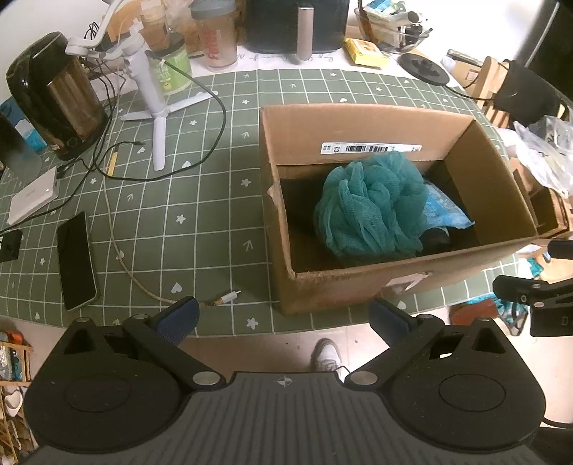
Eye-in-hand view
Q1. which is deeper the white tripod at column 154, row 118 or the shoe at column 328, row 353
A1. the shoe

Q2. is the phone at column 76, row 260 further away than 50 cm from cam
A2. no

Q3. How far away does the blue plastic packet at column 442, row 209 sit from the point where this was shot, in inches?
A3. 10.7 in

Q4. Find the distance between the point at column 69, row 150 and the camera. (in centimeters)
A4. 39.0 cm

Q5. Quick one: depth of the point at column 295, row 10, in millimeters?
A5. 413 mm

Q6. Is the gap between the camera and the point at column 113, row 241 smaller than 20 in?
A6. yes

